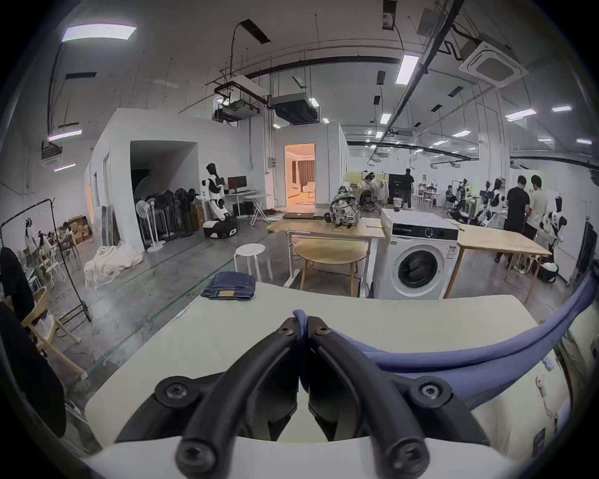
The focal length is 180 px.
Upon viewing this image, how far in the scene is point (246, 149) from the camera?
5.511 m

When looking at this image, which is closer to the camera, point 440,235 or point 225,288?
point 225,288

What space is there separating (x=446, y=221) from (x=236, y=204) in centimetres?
529.9

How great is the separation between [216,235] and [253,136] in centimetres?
398.4

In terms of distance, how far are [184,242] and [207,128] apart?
3.288m

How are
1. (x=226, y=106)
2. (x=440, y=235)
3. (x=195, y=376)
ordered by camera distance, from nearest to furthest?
(x=195, y=376)
(x=440, y=235)
(x=226, y=106)

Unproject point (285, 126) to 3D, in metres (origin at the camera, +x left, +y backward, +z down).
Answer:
(0.517, -5.764, -4.257)

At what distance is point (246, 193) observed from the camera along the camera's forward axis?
5213mm

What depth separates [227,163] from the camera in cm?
498.2

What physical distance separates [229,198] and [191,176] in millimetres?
1394

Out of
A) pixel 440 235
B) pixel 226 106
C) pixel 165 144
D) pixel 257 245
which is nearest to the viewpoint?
pixel 440 235

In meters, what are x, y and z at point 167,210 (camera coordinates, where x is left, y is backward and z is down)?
(3.391, -3.717, -0.770)

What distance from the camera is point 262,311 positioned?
2.519 ft

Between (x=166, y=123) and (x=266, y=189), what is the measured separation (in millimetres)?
3859

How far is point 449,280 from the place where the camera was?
119.1 cm

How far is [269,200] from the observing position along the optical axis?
6145mm

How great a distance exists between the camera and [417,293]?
4.141ft

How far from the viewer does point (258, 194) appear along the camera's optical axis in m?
5.738

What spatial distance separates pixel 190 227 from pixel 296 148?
4694 millimetres

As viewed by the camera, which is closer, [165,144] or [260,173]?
[165,144]

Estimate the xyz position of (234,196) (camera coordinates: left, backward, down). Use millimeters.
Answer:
(2034, -5229, -1349)

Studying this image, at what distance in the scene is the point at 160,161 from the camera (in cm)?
422.5

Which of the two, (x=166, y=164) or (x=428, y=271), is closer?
(x=428, y=271)
